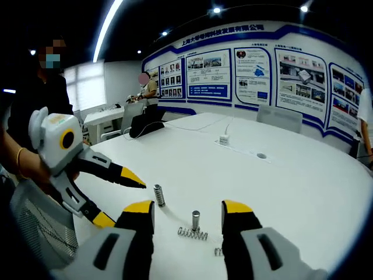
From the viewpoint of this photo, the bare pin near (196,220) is 16 cm away.
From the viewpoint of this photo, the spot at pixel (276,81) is 138 cm away.
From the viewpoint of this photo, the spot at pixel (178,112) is 335 cm away.
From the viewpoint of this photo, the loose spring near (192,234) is 18 cm away.
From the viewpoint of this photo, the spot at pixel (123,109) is 211 cm away.
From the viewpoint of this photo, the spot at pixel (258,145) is 50 cm away.
